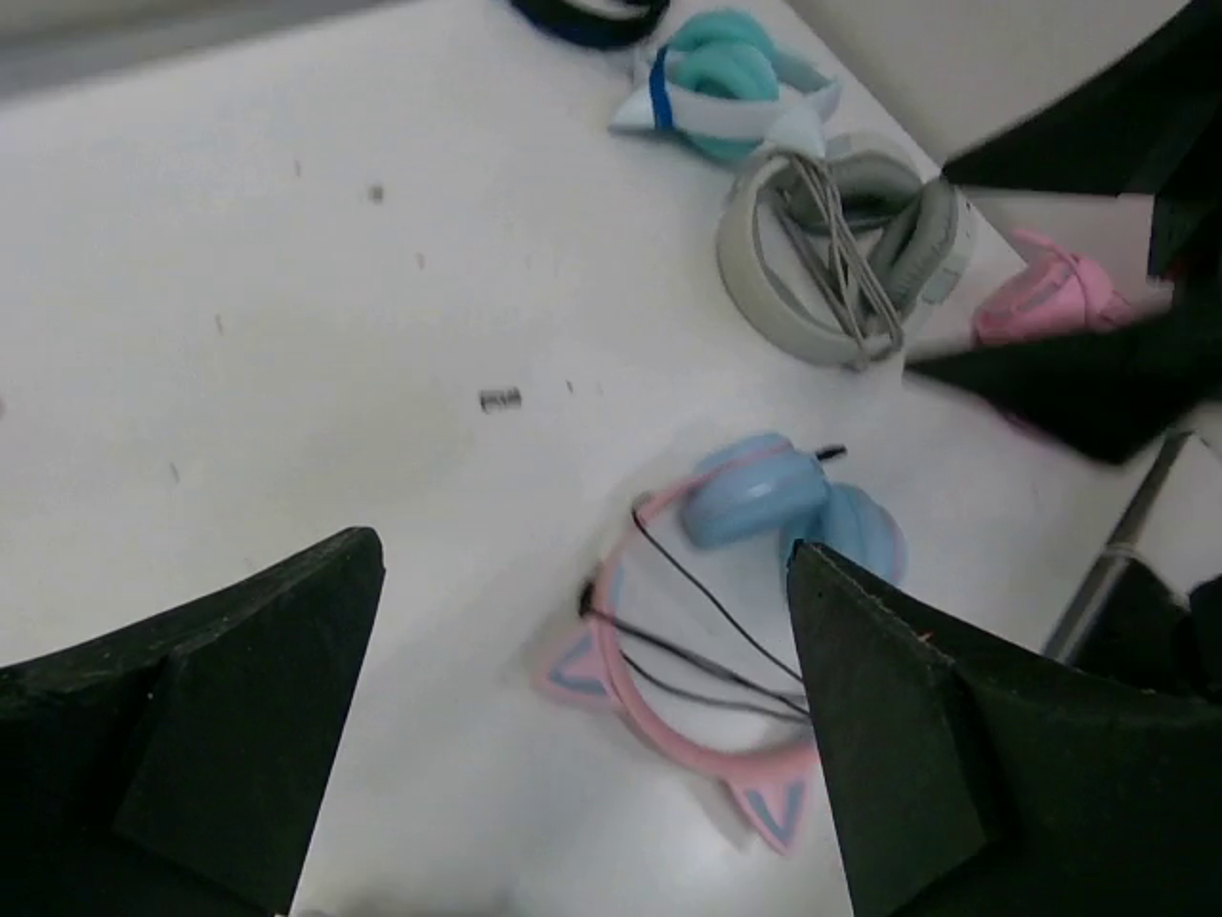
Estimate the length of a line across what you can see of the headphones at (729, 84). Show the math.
Actual size ≈ 16.4 cm
Edge pixels: (639, 59), (832, 114)
Size in the image = √((832 - 639)² + (114 - 59)²) = 201 px
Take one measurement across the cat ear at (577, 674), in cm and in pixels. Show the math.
Actual size ≈ 3.9 cm
Edge pixels: (540, 688), (604, 665)
Size in the image = √((604 - 540)² + (688 - 665)²) = 68 px
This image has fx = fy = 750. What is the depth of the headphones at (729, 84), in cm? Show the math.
Depth = focal length × actual size / size in the image = 750 × 16.4 / 201 = 61.2 cm
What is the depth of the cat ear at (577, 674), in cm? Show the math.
Depth = focal length × actual size / size in the image = 750 × 3.9 / 68 = 43.0 cm
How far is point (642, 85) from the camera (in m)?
0.59
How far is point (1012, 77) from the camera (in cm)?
68.0
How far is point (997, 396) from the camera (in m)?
0.25
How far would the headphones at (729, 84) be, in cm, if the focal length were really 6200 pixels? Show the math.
Depth = focal length × actual size / size in the image = 6200 × 16.4 / 201 = 505.9 cm
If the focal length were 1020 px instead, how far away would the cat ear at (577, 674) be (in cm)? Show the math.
Depth = focal length × actual size / size in the image = 1020 × 3.9 / 68 = 58.5 cm
